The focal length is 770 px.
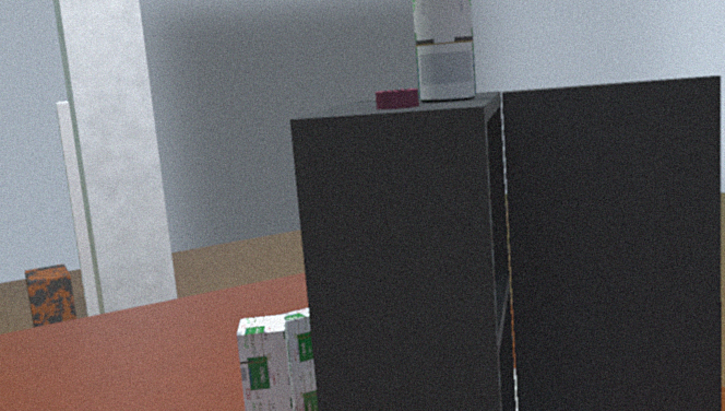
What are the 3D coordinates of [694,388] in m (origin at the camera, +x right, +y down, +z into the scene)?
(0.448, 0.247, 1.046)

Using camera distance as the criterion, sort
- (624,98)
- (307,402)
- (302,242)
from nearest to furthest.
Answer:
(302,242), (624,98), (307,402)

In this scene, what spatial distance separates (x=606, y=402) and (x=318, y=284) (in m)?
0.49

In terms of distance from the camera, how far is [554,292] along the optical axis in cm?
105.5

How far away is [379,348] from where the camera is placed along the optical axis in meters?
0.82

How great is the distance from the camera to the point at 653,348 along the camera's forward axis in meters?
1.05

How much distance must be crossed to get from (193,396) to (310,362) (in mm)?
278

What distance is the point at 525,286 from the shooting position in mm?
1061

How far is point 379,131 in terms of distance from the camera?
777 mm

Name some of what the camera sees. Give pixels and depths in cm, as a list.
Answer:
- can (444,46): 85.7 cm
- box (268,388): 111.5 cm

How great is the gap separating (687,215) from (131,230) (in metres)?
2.03

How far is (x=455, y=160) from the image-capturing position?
2.510ft

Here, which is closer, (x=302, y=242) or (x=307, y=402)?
(x=302, y=242)

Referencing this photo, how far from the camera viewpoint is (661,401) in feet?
3.47

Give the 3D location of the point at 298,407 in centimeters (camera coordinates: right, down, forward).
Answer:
(-10.2, 32.3, 124.2)

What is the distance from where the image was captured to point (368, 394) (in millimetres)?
835

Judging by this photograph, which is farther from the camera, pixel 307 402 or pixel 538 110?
pixel 307 402

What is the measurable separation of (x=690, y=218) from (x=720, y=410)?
0.883 feet
